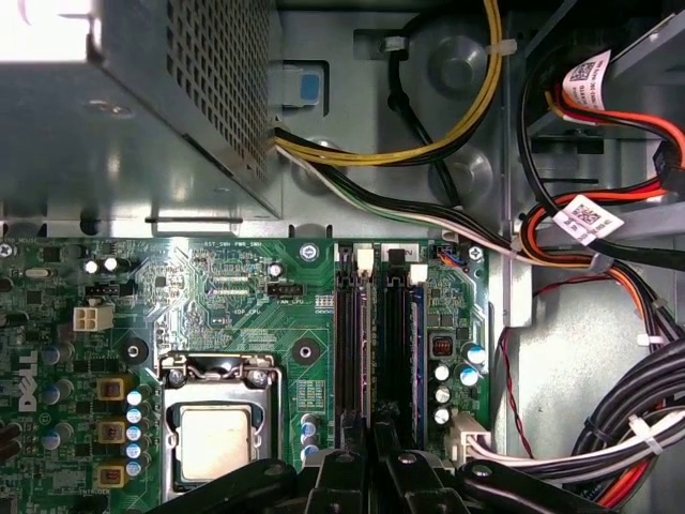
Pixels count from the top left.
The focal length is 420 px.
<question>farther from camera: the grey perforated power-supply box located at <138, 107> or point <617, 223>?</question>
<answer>point <617, 223></answer>
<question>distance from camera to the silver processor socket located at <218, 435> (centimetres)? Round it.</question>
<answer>18 centimetres</answer>
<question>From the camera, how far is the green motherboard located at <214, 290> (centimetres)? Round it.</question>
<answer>18 centimetres</answer>
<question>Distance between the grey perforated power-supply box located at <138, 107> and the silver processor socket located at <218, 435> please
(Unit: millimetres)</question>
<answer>154 millimetres</answer>
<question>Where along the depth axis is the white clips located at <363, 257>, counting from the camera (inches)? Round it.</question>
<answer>7 inches</answer>
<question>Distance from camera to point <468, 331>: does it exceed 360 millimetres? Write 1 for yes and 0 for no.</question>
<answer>0</answer>
